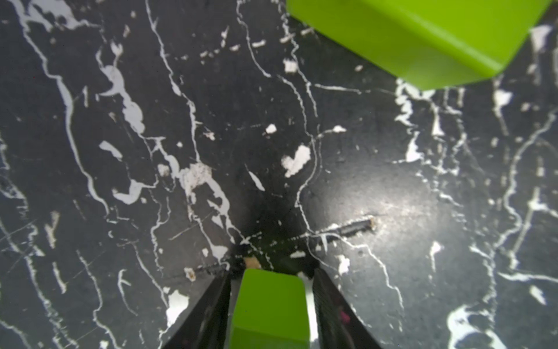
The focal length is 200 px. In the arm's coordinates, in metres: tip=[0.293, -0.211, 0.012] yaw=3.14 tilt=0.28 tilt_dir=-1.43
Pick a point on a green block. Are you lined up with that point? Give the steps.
Green block: pixel (448, 42)
Where the gripper would land: (273, 279)
Gap right in the picture: about 0.043 m
Gap up in the picture: about 0.087 m
Picture right, in the arm's axes = (cos(yaw), sin(yaw)) = (cos(3.14), sin(3.14)) = (-1.000, 0.002)
Picture up, in the arm's axes = (-sin(yaw), cos(yaw)) = (-0.002, -1.000)
Move = gap right * picture right + gap up * picture up = 0.043 * (-1.000, 0.002) + 0.087 * (-0.002, -1.000) = (-0.043, -0.087) m
Goal = tip + move = (0.293, -0.211) + (-0.043, -0.087) = (0.250, -0.298) m
Distance to move = sqrt((-0.043)^2 + (-0.087)^2) = 0.097 m
Lined up (within 0.02 m)? 0.097 >= 0.02, so no
